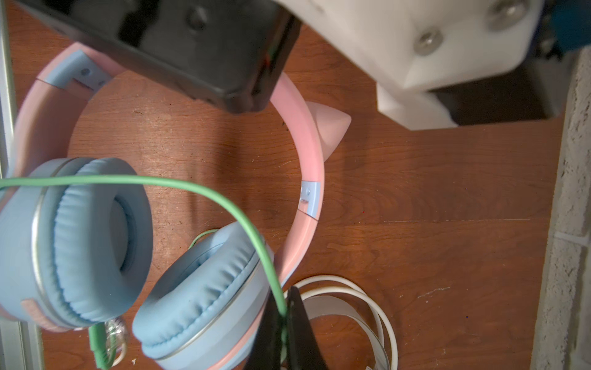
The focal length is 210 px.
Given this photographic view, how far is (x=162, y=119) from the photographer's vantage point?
0.803 ft

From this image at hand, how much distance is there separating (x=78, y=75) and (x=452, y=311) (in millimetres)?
478

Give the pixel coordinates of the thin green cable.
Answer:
[191,189]

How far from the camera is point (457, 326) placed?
313mm

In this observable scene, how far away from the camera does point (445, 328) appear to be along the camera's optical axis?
0.312m

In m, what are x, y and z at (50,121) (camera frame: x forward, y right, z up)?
(0.109, -0.122, 0.029)

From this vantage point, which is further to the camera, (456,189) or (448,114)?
(456,189)

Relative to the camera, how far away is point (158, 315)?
9.8cm

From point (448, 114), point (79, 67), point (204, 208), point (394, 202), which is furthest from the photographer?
point (394, 202)

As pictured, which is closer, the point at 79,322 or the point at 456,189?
the point at 79,322

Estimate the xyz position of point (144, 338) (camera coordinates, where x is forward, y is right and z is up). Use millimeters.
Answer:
(98, -66, -71)

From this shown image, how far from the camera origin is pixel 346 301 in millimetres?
290

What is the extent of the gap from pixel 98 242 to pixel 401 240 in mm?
322

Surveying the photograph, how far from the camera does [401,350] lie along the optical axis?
30.8 centimetres

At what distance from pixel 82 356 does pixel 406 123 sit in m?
0.422

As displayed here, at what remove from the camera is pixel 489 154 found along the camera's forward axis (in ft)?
0.954

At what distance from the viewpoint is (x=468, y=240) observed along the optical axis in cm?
30.1

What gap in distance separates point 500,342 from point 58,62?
0.583 m
